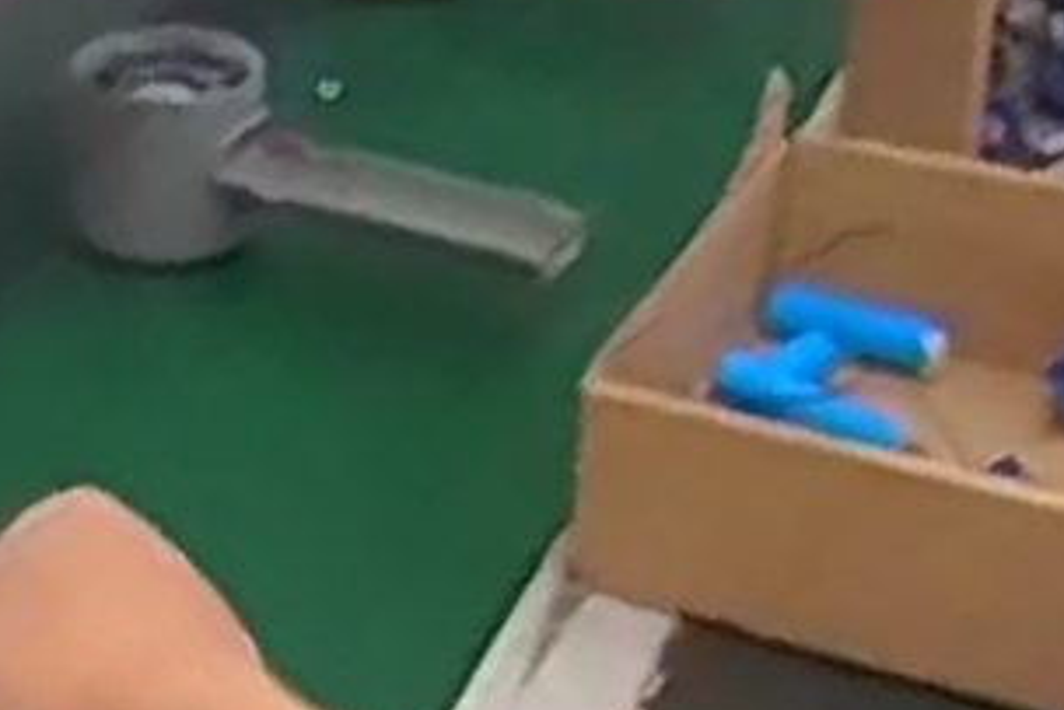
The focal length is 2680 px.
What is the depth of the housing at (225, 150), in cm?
79.0
